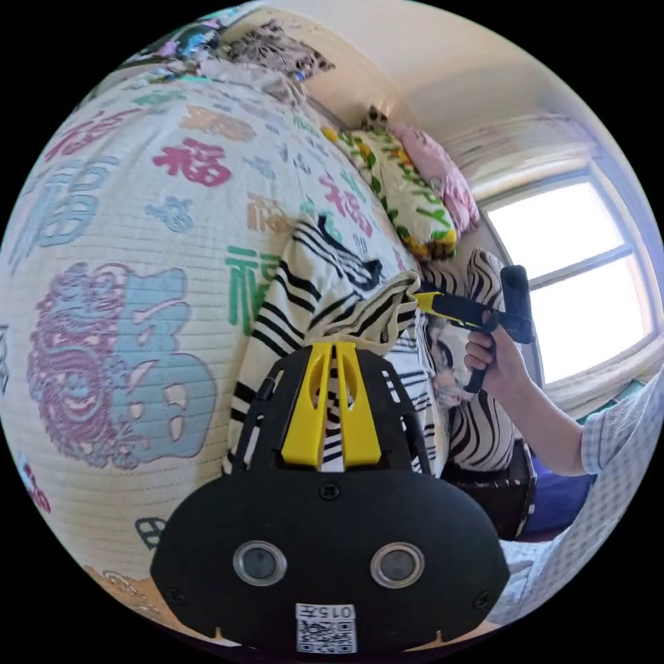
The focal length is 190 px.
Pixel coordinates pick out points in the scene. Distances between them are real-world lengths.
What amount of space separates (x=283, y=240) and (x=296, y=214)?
0.09 metres

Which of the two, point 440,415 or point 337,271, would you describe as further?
point 440,415

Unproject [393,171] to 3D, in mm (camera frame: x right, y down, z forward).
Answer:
(317, -911, 802)

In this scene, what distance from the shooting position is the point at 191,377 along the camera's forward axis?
145 millimetres

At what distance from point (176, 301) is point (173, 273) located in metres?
0.03

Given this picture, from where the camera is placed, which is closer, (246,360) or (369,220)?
(246,360)

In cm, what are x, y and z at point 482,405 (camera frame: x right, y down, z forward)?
(57.6, 26.2, 60.4)

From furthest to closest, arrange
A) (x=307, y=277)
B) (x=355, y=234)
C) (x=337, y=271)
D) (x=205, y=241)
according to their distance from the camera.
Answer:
(x=355, y=234) > (x=337, y=271) > (x=307, y=277) > (x=205, y=241)

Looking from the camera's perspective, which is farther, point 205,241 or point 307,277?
point 307,277

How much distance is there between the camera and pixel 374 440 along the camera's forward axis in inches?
2.61

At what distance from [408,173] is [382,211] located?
360 mm

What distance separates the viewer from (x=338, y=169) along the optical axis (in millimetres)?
567

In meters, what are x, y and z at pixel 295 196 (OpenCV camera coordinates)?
(-0.079, -0.283, 0.323)

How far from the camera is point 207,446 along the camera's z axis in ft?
0.45

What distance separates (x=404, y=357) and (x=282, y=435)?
0.43 meters

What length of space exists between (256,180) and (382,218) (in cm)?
66.7

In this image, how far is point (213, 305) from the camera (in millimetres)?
177

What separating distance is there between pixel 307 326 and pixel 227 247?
0.465 feet

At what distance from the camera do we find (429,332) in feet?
2.30

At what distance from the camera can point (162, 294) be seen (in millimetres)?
138

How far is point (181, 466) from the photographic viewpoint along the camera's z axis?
11.3cm

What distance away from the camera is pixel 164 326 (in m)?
0.14

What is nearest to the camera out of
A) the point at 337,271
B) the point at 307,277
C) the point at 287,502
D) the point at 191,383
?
the point at 287,502
